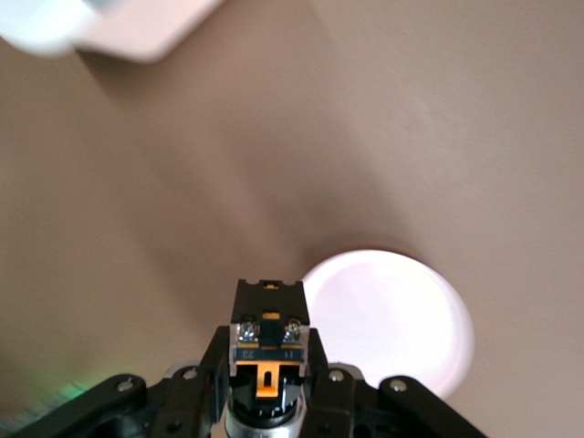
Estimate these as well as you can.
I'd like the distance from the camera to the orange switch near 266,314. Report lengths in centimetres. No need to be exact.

Approximately 14 cm.

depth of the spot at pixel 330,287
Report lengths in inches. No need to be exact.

Roughly 16 in.

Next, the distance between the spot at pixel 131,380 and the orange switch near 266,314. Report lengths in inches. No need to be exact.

About 2 in.

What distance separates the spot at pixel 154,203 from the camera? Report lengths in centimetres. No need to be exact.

It's roughly 45 cm from the lens.

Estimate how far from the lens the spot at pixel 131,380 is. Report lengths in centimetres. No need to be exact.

Its depth is about 11 cm.

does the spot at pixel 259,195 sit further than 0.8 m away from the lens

No.

